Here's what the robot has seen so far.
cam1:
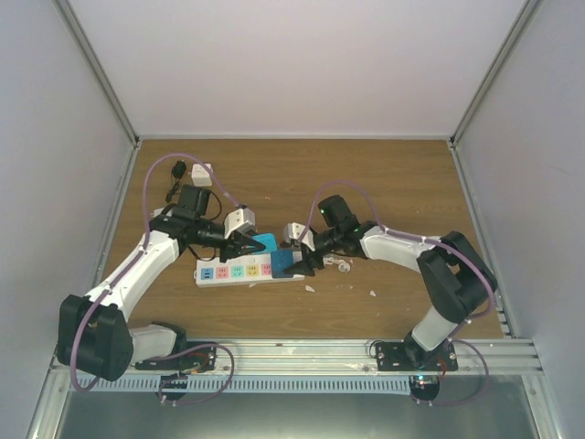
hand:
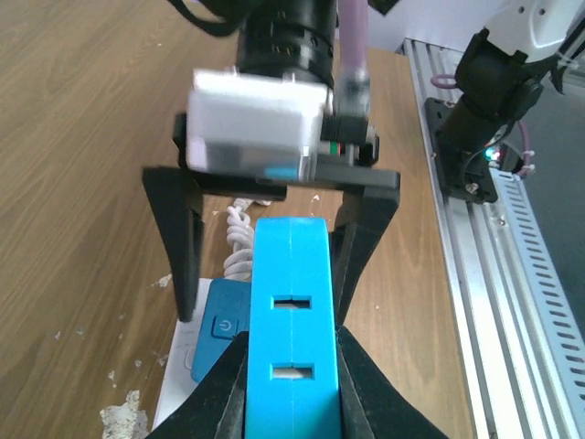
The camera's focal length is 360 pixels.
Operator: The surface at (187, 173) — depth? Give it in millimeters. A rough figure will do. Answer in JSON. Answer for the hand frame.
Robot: {"value_mm": 166}
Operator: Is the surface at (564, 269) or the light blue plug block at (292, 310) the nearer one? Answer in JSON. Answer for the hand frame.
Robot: {"value": "light blue plug block at (292, 310)"}
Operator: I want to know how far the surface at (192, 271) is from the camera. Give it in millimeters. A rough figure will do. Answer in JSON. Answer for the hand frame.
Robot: {"value_mm": 177}
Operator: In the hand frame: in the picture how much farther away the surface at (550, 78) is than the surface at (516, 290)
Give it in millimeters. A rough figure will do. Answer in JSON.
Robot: {"value_mm": 318}
